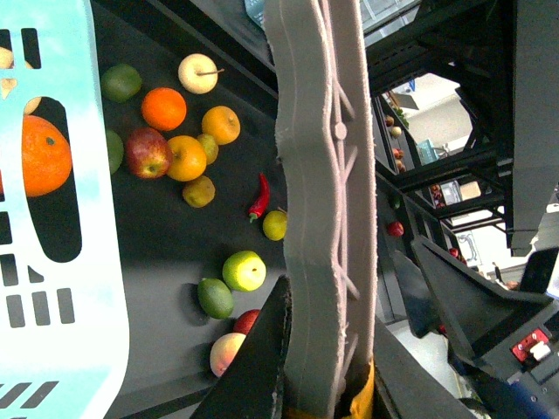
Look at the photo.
<question>I'm checking: the point at 289,262 further than 20 cm from the camera?</question>
<answer>nope</answer>
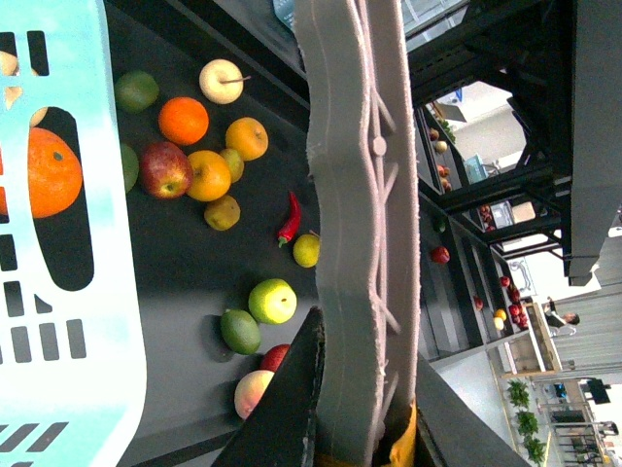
<question>I'm checking: the point at 419,395 further than 4 cm from the camera?</question>
<answer>yep</answer>
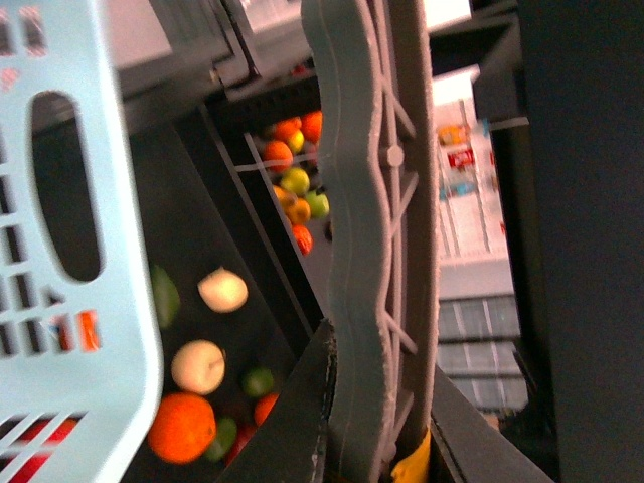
<question>I'm checking: the point at 359,61 further than 10 cm from the camera?</question>
<answer>nope</answer>
